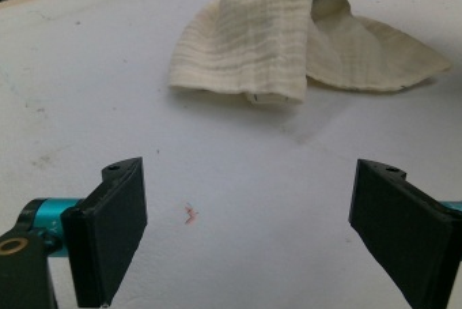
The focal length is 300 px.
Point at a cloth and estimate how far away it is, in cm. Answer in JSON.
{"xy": [257, 42], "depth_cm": 22.2}
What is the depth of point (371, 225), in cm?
9.1
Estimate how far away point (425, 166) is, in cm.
19.0
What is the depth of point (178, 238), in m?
0.156
